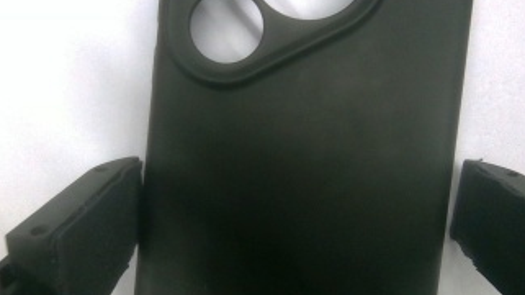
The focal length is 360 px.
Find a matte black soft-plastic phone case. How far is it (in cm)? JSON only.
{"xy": [301, 135], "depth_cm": 7.9}
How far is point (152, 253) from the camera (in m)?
0.08
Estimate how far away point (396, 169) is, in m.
0.08
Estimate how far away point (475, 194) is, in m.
0.08
